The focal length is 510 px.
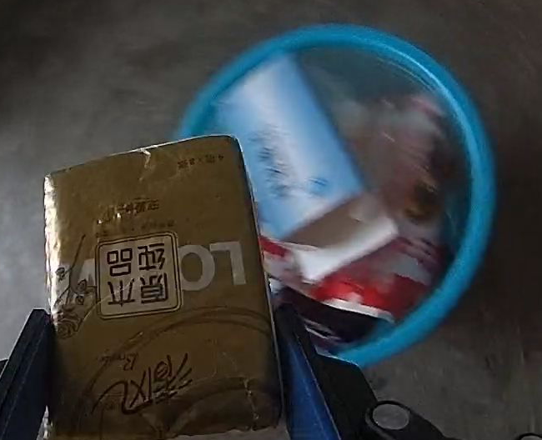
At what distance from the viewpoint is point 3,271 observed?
797mm

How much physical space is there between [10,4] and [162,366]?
1.161 metres

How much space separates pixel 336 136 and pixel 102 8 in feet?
2.214

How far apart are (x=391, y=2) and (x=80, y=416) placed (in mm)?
616

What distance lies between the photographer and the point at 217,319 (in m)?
0.107

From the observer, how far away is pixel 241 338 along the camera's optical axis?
105mm

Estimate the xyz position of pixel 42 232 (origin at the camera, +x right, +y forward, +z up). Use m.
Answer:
(-0.366, 0.772, -0.023)

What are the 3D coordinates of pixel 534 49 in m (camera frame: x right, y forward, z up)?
(0.308, 0.505, 0.182)

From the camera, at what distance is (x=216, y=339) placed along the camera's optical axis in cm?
10.5

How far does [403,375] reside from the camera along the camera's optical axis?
50.7cm

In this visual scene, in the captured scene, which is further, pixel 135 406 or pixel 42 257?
pixel 42 257

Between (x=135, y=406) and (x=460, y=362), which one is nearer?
(x=135, y=406)

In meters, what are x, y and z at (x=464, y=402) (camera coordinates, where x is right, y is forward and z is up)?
(0.203, 0.475, -0.182)

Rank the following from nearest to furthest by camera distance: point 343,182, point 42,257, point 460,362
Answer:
point 343,182 < point 460,362 < point 42,257

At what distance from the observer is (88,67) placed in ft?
2.638

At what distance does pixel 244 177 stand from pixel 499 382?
45.1 cm

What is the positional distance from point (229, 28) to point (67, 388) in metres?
0.666

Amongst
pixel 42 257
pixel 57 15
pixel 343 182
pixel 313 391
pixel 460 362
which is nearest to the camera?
pixel 313 391

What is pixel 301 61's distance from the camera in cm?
36.4

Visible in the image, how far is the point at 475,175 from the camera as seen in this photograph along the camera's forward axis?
11.98 inches

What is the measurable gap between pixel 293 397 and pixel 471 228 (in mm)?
233

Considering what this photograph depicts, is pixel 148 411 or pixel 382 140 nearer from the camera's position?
pixel 148 411

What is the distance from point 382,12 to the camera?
596mm
